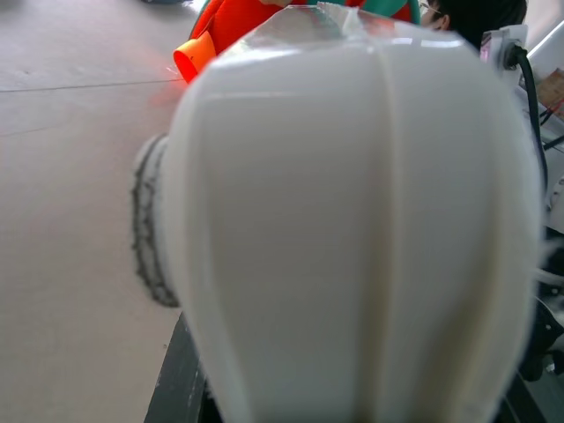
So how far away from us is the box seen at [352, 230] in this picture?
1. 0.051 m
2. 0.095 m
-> 1
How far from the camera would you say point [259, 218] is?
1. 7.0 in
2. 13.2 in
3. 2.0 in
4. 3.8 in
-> 3
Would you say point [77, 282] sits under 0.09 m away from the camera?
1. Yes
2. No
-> 2
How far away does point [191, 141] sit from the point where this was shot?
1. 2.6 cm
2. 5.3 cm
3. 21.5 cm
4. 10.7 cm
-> 2
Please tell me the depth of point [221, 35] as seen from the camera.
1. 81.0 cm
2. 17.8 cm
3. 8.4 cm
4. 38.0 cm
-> 4
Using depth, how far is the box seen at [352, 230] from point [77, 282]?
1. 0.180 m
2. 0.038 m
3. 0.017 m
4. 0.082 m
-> 1
